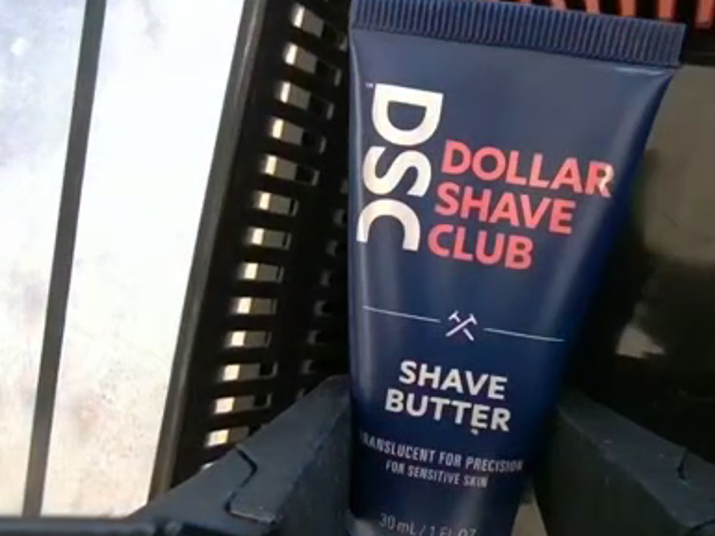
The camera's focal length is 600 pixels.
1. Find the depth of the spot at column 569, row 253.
It's 84 millimetres away.
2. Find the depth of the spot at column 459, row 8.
It's 83 millimetres away.
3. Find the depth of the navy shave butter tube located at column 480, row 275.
It's 86 millimetres away.
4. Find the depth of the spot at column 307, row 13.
It's 116 millimetres away.
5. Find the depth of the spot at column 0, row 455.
It's 1588 millimetres away.
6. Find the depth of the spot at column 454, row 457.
It's 88 millimetres away.
